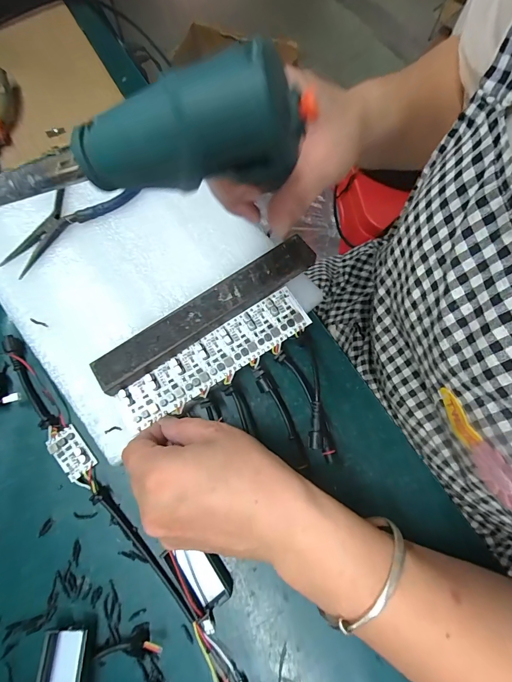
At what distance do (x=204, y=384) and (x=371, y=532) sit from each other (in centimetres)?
15.6

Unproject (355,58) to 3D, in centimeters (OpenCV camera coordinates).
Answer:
(43.7, -123.7, 147.9)

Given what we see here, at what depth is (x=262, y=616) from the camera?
24.7cm

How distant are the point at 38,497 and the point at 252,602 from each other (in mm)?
184

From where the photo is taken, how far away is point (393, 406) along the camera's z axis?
0.892ft

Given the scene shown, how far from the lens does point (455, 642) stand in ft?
0.545

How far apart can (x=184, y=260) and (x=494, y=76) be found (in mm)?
241

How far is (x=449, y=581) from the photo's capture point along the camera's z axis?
185 mm

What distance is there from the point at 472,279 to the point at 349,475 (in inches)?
6.98

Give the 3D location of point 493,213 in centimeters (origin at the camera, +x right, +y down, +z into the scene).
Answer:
(11.6, -6.2, 16.4)

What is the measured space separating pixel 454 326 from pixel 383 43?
1.930 meters

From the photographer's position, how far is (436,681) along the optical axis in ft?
0.553

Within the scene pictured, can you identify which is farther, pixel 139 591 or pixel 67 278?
pixel 67 278

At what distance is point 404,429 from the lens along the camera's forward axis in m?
0.270

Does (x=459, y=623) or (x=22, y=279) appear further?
(x=22, y=279)

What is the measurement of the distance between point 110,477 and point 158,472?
0.374ft

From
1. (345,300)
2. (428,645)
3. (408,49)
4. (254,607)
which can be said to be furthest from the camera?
(408,49)

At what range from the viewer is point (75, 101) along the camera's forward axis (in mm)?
496

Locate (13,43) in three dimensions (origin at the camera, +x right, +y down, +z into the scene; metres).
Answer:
(-0.289, -0.356, 0.403)

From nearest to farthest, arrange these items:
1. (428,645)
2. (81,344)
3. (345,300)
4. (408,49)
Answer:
(428,645), (81,344), (345,300), (408,49)

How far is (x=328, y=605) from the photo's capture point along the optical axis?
7.04 inches

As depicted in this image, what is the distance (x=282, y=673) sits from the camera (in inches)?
9.40

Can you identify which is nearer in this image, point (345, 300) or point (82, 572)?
point (82, 572)
